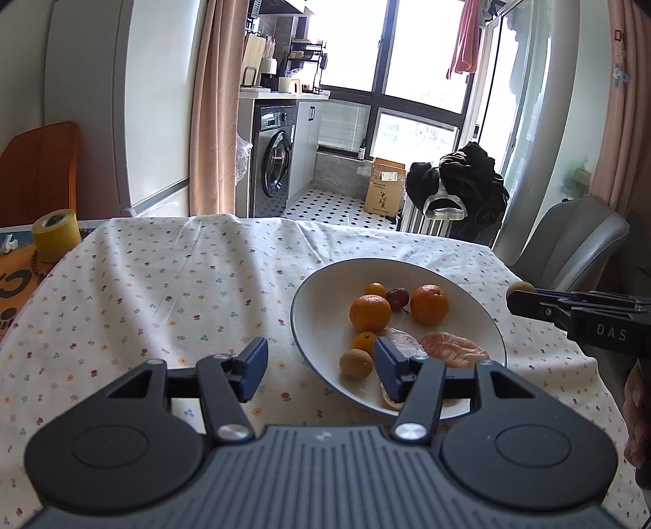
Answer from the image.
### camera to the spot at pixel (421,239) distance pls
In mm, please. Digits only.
504

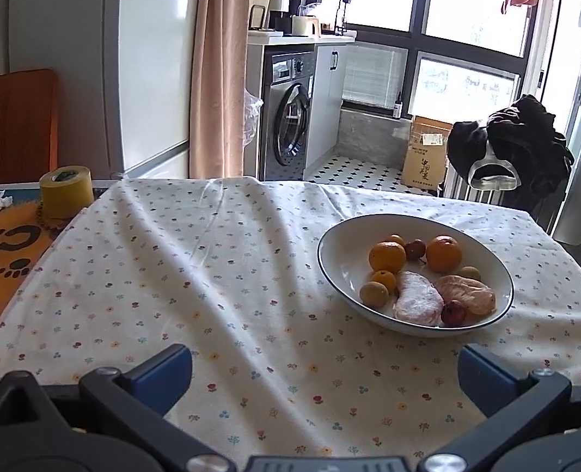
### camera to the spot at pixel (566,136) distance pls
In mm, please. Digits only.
1366

